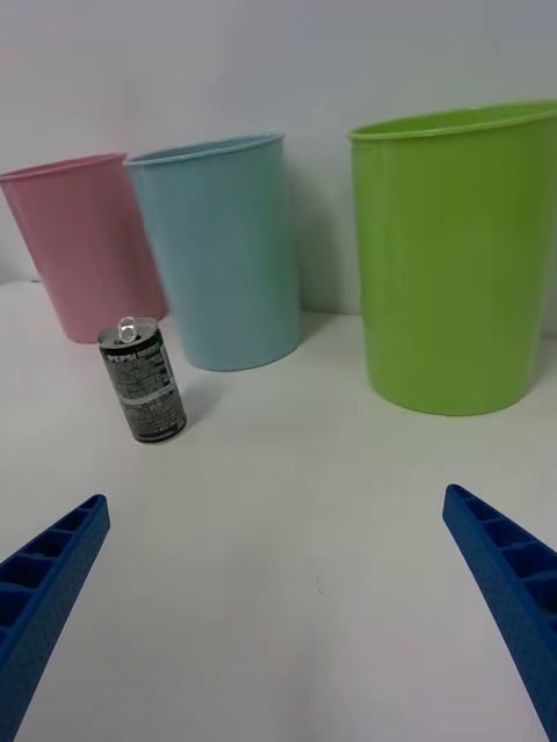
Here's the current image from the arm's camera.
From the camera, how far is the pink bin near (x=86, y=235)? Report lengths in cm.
about 55.8 centimetres

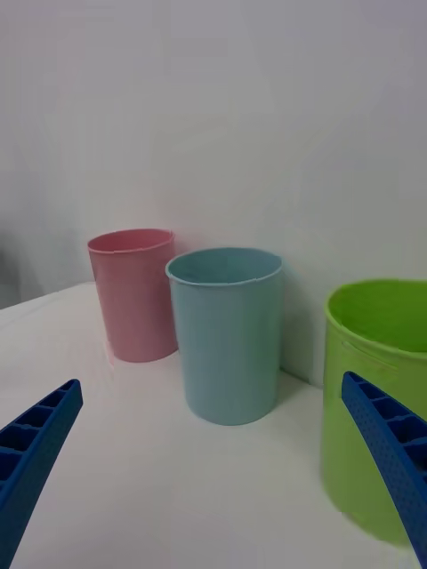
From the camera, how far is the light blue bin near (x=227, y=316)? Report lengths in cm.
about 43.6 centimetres

